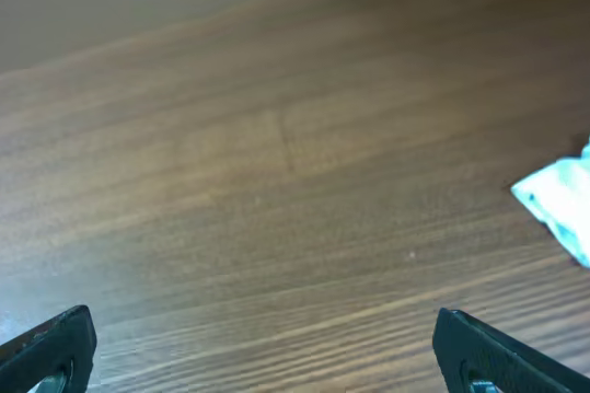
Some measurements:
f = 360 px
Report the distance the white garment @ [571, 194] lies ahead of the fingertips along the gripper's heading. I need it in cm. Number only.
13.2
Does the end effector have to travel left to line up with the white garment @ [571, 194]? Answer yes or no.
no
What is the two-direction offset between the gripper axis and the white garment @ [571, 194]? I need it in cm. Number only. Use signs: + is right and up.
18.8, -2.1
